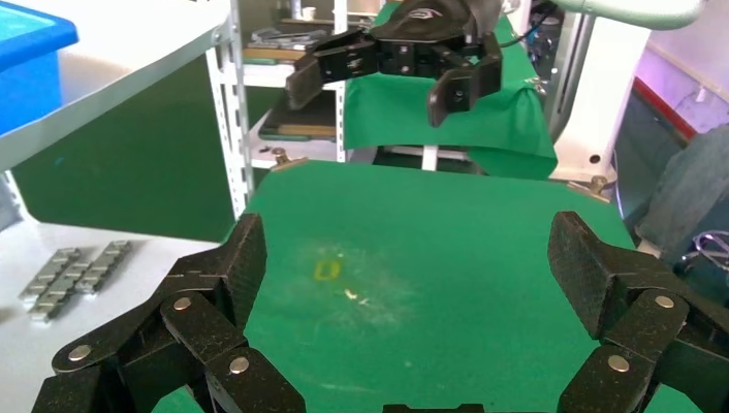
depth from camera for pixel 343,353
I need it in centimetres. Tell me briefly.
Pixel 343,353 appears at a camera distance of 47.5 centimetres.
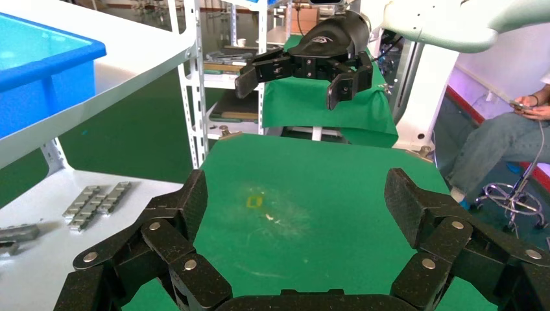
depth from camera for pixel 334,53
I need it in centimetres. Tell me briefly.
Pixel 334,53 appears at a camera distance of 34.8 centimetres.
